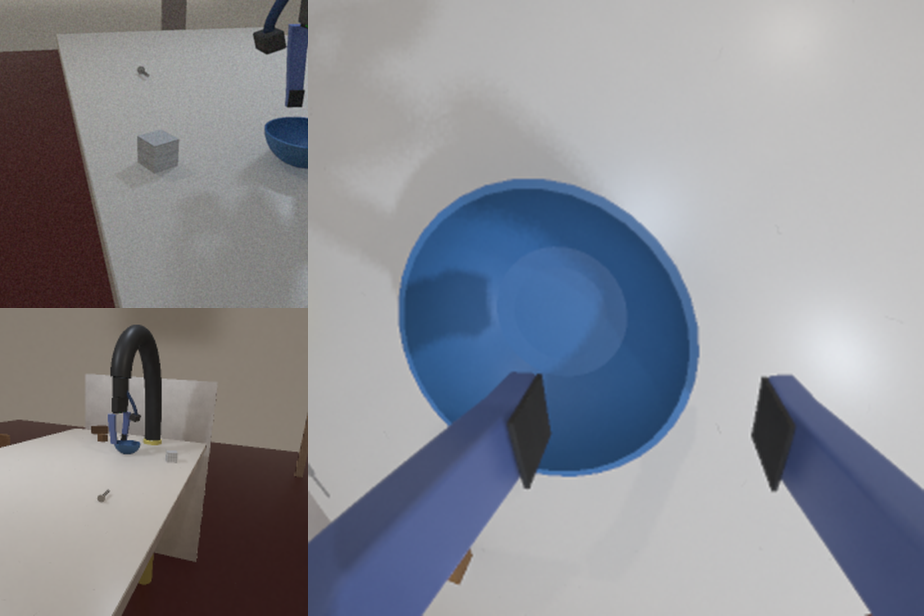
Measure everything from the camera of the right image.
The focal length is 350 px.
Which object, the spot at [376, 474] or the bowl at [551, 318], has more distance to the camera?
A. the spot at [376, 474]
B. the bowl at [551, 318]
A. the spot at [376, 474]
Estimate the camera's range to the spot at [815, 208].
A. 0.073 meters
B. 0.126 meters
B. 0.126 meters
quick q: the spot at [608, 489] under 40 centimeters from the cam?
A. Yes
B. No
A. Yes
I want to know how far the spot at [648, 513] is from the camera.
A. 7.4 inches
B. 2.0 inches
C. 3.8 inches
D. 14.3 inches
A. 7.4 inches
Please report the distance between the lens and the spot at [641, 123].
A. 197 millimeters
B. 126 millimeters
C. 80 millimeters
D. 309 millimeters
B. 126 millimeters
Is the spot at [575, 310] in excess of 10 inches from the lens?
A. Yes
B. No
B. No
